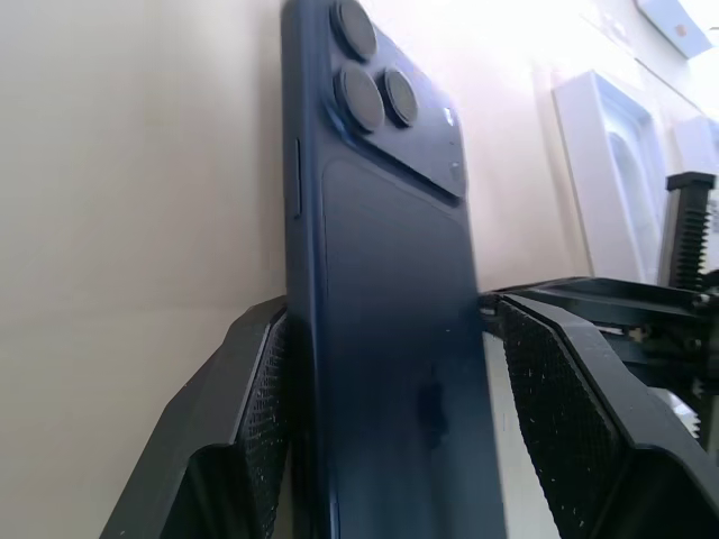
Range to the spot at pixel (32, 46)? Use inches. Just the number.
3.2

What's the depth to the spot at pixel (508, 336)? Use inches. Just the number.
3.9

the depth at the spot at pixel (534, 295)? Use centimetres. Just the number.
13.6

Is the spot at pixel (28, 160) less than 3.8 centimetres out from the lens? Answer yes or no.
no

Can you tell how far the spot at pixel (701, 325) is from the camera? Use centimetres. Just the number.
14.5

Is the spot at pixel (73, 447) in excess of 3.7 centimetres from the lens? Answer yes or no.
yes

